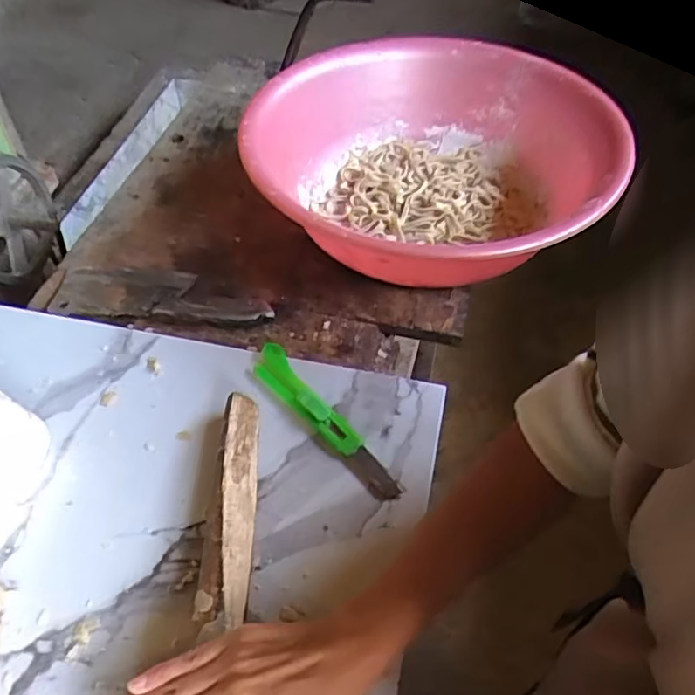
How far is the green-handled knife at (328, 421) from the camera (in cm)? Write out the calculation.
Edges: (260, 352), (392, 500)
True size parallel to the image plane ~ 17.5 cm
Size in the image = sqrt((392 - 260)**2 + (500 - 352)**2) = 198 px
Focal length ~ 580 px
Distance from the camera = focal length * true size / size in the image = 580 * 17.5 / 198 = 51.3 cm
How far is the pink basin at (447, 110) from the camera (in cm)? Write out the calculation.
Edges: (239, 156), (635, 156)
True size parallel to the image plane ~ 46.0 cm
Size in the image = 635 - 239 = 396 px
Distance from the camera = focal length * true size / size in the image = 580 * 46.0 / 396 = 67.4 cm
